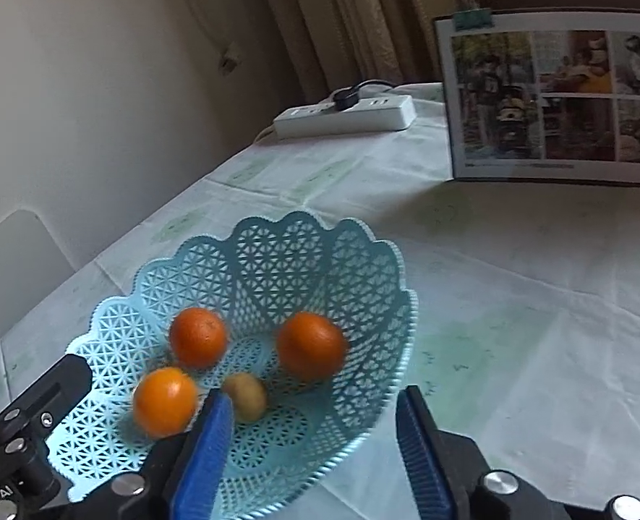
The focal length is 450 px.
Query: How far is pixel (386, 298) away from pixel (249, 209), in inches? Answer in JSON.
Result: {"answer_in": 9.9}
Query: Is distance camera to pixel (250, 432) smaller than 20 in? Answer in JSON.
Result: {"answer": true}
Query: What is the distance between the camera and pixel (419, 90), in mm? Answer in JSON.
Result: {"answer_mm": 548}
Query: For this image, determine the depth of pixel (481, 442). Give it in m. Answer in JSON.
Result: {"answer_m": 0.185}
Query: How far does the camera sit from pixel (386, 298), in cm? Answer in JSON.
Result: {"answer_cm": 22.8}
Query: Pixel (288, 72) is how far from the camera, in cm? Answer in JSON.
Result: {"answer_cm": 90.6}
